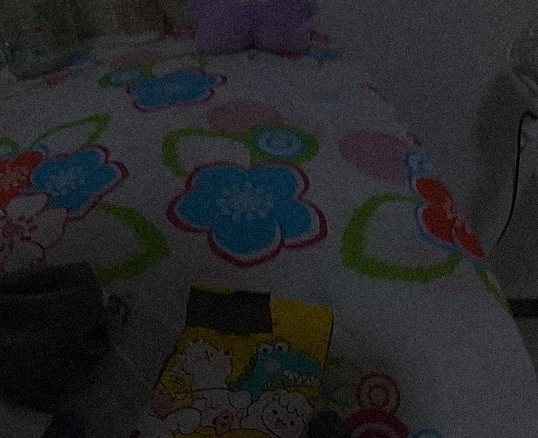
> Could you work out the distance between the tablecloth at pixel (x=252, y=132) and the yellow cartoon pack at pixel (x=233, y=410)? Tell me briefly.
Around 20.1 cm, point to point.
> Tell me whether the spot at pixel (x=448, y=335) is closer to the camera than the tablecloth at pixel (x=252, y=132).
yes
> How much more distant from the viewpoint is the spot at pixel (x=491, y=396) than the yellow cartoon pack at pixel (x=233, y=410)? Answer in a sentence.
My estimate is 3.1 cm.
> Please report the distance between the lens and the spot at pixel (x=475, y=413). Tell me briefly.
13.4 cm, roughly.
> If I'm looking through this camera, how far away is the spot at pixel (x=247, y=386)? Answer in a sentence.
It's roughly 11.4 cm from the lens.
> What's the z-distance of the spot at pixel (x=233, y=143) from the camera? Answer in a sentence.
I'd estimate 26.4 cm.
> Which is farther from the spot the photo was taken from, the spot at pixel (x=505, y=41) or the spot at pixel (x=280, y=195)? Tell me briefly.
Looks like the spot at pixel (x=505, y=41).
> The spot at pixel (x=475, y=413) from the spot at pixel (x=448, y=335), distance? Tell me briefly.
Looks like 3.6 cm.
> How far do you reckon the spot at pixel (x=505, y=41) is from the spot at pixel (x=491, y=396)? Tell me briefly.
Around 62.4 cm, point to point.
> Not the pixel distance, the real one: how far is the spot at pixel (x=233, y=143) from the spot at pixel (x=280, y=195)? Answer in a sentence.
That's roughly 6.0 cm.
